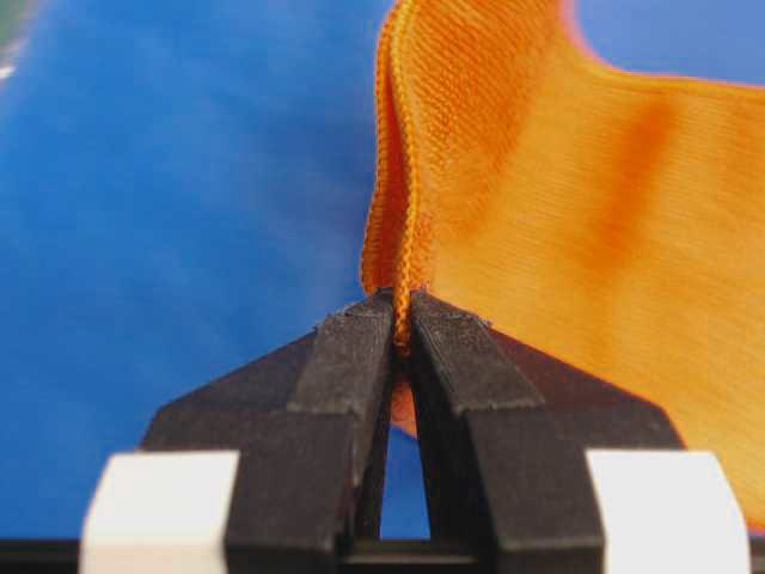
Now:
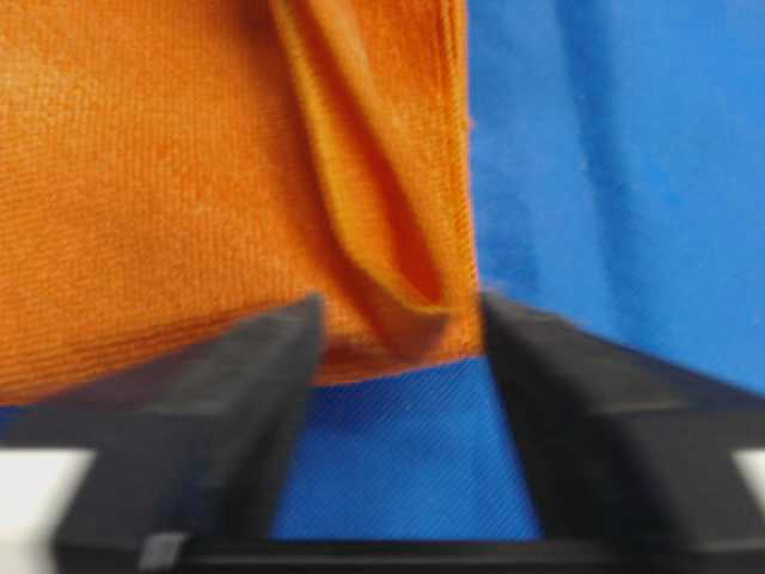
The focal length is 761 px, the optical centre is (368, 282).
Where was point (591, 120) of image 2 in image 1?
out of view
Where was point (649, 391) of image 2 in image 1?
on the gripper
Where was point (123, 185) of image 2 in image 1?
out of view
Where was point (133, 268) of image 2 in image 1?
out of view
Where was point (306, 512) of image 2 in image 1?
out of view
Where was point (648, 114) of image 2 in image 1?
out of view
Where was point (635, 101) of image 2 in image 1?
out of view
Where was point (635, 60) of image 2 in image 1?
out of view
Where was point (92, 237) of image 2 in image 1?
out of view
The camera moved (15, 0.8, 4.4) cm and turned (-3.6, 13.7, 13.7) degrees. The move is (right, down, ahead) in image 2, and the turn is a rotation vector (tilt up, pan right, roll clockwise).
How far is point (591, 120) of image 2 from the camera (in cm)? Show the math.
In image 1: out of view, so can't triangulate
Depth by eye ≈ 21.5 cm
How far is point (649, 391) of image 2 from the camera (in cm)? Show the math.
In image 1: it moves with the camera, so can't triangulate
Depth by eye ≈ 9.2 cm
